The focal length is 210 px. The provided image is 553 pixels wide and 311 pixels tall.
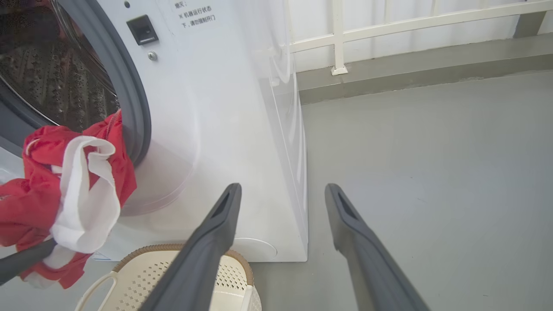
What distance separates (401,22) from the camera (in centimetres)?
82.1

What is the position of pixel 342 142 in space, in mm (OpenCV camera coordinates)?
(219, -37, 700)

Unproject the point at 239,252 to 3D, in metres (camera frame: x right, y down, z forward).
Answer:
(-0.071, 0.189, 0.406)

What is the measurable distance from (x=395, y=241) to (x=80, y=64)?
0.81 m

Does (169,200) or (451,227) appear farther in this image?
(451,227)

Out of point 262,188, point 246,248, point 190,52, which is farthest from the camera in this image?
point 246,248

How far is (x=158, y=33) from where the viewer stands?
0.18 meters

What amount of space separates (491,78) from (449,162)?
0.56m

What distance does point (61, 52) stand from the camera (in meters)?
0.44

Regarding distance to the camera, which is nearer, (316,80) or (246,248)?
(246,248)

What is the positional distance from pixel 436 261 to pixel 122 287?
0.58 metres

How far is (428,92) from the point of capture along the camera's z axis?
0.82 m

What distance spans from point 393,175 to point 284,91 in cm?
41.1

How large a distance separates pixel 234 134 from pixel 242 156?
3.0cm

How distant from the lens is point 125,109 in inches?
9.27

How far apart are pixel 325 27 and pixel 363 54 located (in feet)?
0.79

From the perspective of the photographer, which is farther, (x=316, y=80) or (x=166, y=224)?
(x=316, y=80)

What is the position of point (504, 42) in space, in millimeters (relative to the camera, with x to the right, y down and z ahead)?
(983, -479, 845)

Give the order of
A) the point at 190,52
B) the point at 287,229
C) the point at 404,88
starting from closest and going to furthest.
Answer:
the point at 190,52
the point at 287,229
the point at 404,88

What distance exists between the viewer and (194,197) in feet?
1.00

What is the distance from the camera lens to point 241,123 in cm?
21.6

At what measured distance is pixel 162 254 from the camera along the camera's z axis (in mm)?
394

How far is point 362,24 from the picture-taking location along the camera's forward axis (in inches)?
33.81
